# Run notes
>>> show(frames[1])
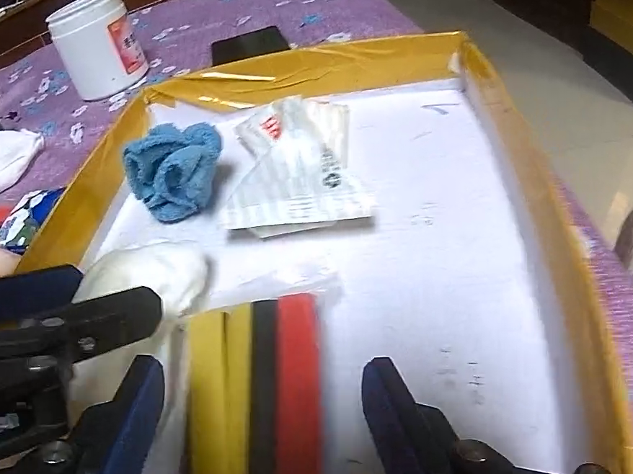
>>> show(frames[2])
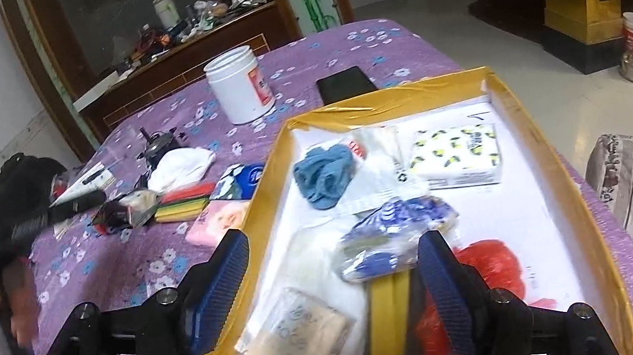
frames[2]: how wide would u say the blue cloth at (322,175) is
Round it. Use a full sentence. Width-wise, the blue cloth at (322,175) comes in at 6 cm.
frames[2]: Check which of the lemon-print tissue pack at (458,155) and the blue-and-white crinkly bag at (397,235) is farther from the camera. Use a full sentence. When the lemon-print tissue pack at (458,155) and the blue-and-white crinkly bag at (397,235) are compared by camera distance, the farther is the lemon-print tissue pack.
